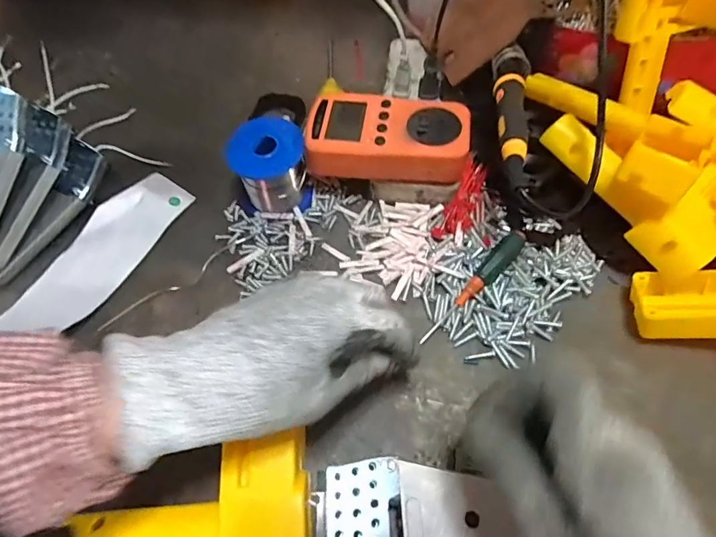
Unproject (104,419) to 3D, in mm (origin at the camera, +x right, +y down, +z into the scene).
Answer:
(-103, 61, 186)

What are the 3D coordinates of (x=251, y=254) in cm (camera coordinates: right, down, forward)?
(-8.8, -1.1, 37.6)

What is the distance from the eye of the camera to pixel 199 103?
1.606 feet

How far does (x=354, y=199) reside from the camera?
1.315 ft

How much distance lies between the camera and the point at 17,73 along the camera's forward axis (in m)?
0.434

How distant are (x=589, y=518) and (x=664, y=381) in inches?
8.08

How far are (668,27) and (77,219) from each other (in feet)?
1.708

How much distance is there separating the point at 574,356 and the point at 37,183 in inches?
17.17

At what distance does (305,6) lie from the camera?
0.550 metres

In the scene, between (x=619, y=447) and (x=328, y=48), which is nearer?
(x=619, y=447)

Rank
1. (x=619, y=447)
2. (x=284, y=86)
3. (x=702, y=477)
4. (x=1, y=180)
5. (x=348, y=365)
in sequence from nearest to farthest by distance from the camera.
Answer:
(x=619, y=447), (x=348, y=365), (x=702, y=477), (x=1, y=180), (x=284, y=86)

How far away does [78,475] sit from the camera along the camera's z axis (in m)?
0.183

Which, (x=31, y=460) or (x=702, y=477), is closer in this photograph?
(x=31, y=460)

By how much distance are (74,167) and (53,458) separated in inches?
11.50

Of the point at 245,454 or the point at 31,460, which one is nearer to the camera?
the point at 31,460

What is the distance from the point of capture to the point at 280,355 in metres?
0.210

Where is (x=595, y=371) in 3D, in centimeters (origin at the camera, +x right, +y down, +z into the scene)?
(17.2, 7.4, 32.9)

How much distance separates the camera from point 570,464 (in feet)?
0.553

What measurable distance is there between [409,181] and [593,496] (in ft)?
0.872

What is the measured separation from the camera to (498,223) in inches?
14.54

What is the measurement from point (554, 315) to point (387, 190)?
0.540ft

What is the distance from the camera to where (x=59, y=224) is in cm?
38.4

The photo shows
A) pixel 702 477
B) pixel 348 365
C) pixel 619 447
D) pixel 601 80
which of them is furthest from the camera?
pixel 601 80
